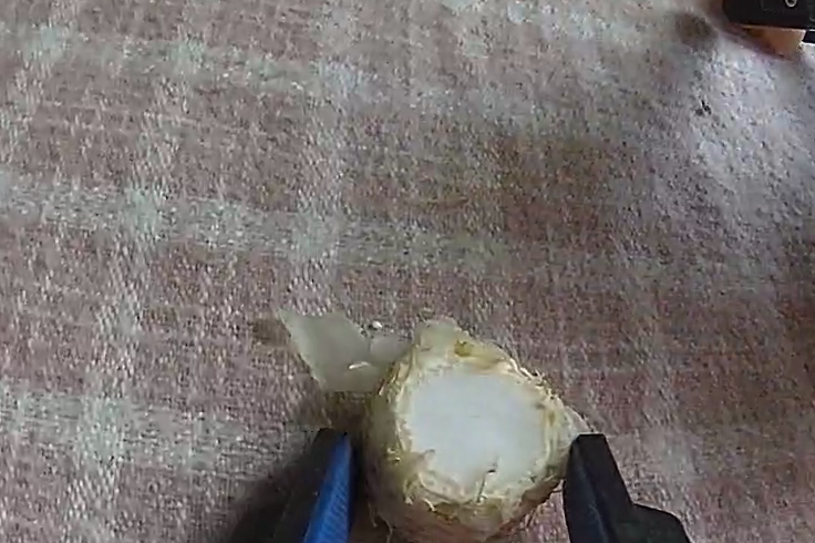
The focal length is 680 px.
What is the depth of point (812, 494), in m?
0.14
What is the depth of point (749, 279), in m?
0.18
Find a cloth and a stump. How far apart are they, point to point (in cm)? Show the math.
Cloth: at (11, 134), depth ≈ 13.3 cm
Stump: at (462, 450), depth ≈ 11.2 cm
Gap in the image plane ≈ 12.2 cm
Depth gap = 13.3 - 11.2 = 2.1 cm
Distance = sqrt(gap in the image plane^2 + depth gap^2) = sqrt(12.2^2 + 2.1^2) = 12.4 cm
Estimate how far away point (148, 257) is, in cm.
13.1
